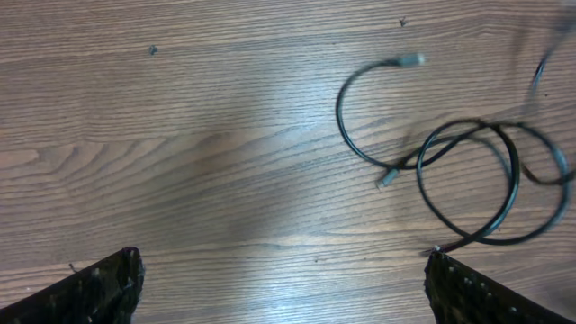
Q: Range to the spot at (146,74)?
A: Roughly 30 cm from the viewpoint.
Q: From the camera's point of view, is the spot at (298,211) more than 16 cm away?
A: yes
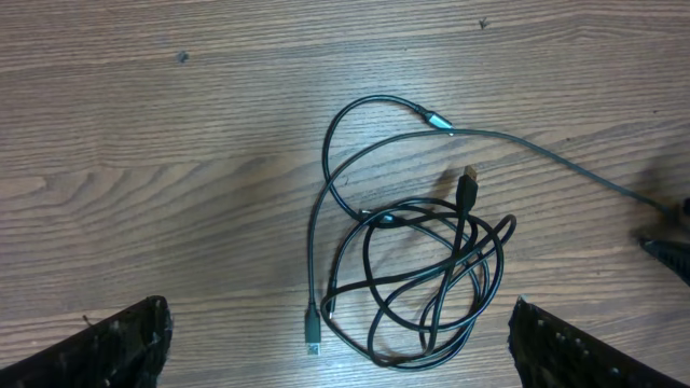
Q: Range to the spot at (190,110)?
A: Roughly 30 cm from the viewpoint.
Q: From the camera's point of view, is the spot at (297,25) more than 70 cm away?
A: no
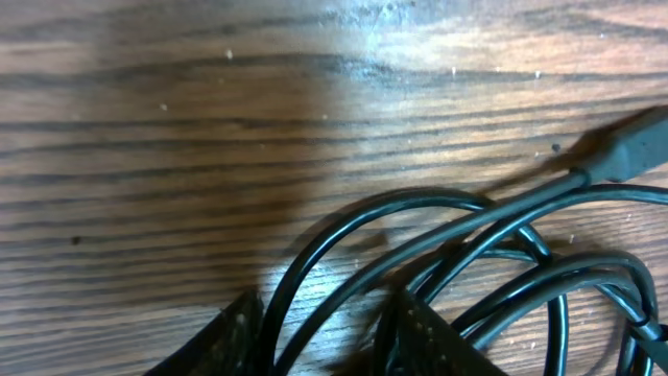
Q: Range to the spot at (76,137)?
A: Roughly 8 cm from the viewpoint.
Q: From the camera's point of view, is the spot at (537,283) more than 5 cm away?
A: yes
